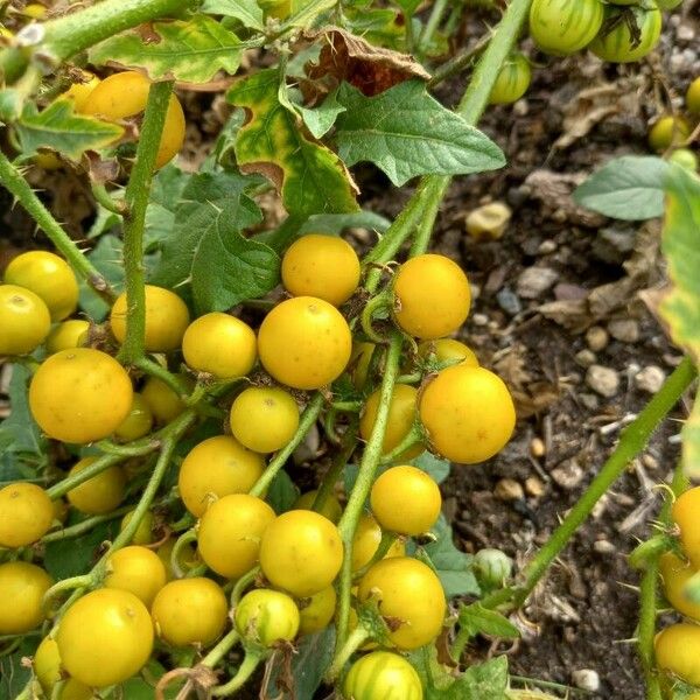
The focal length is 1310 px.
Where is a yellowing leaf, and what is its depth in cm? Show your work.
Position in the image: (175, 50)
Edges: (90, 51), (240, 49)
Apparent size = √((240 − 90)² + (51 − 49)²) = 150 px
Real size ≈ 4.1 cm
Distance = focal length × real size ÷ apparent size = 1310 × 4.1 ÷ 150 = 35.8 cm
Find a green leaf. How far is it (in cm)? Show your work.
Position in the image: (411, 134)
Edges: (338, 116), (504, 159)
Apparent size = √((504 − 338)² + (159 − 116)²) = 171 px
Real size ≈ 5.0 cm
Distance = focal length × real size ÷ apparent size = 1310 × 5.0 ÷ 171 = 38.3 cm
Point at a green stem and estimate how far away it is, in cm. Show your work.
Position in the image: (364, 483)
Edges: (336, 653), (394, 331)
Apparent size = √((394 − 336)² + (653 − 331)²) = 327 px
Real size ≈ 9.0 cm
Distance = focal length × real size ÷ apparent size = 1310 × 9.0 ÷ 327 = 36.1 cm
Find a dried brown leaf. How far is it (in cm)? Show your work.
Position in the image: (356, 65)
Edges: (307, 64), (429, 74)
Apparent size = √((429 − 307)² + (74 − 64)²) = 122 px
Real size ≈ 3.7 cm
Distance = focal length × real size ÷ apparent size = 1310 × 3.7 ÷ 122 = 39.7 cm
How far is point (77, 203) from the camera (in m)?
0.545
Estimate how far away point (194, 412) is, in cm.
39.1
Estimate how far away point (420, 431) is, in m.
0.368
